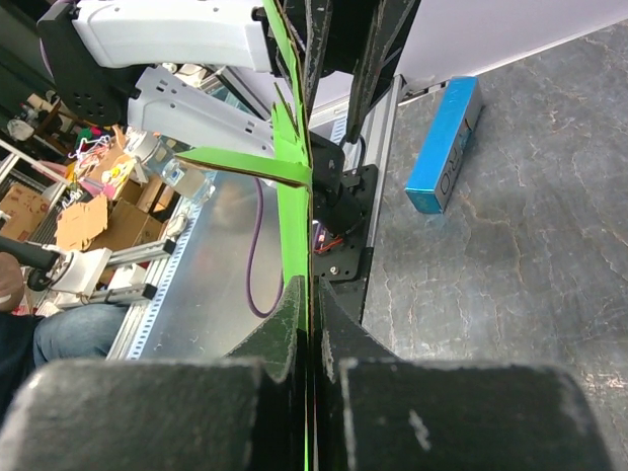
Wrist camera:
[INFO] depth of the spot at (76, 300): 0.97 meters
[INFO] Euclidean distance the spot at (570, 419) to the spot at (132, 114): 0.47 meters
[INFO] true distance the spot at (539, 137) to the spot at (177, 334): 0.64 meters
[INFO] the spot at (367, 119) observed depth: 0.70 meters
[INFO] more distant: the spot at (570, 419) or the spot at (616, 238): The spot at (616, 238)
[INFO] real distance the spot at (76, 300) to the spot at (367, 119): 0.82 meters
